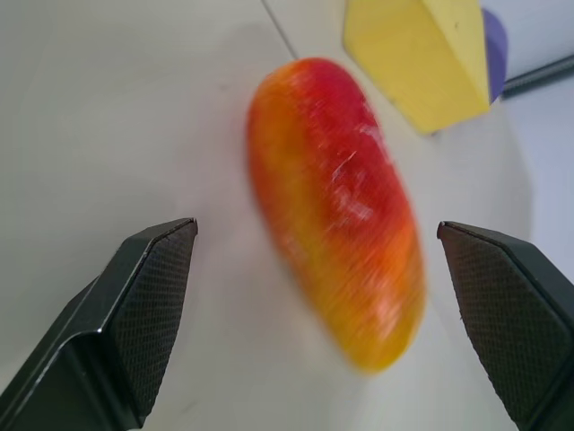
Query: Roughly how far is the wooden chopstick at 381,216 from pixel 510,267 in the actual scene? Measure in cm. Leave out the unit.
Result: Wooden chopstick not found.
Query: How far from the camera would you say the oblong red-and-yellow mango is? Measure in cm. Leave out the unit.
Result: 11.6
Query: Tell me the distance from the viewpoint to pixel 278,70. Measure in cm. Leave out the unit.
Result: 12.6
